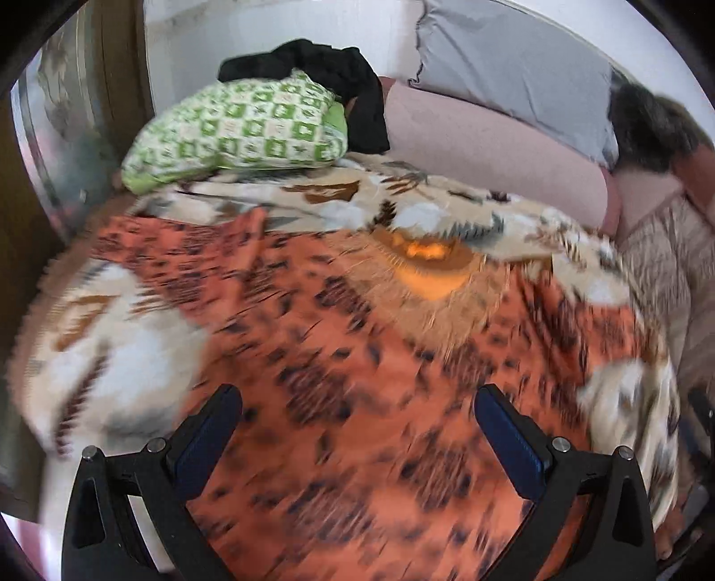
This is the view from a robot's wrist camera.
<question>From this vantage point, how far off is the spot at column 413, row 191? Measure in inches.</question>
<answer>about 19.6 in</answer>
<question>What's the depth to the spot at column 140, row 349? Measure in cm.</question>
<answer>about 25.7 cm</answer>
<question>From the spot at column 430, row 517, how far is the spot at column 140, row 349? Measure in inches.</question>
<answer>about 14.3 in</answer>
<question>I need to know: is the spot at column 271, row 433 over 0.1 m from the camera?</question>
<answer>yes</answer>
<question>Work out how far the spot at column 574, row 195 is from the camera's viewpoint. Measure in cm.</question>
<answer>about 47.6 cm</answer>
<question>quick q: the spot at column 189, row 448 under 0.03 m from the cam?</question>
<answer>no</answer>
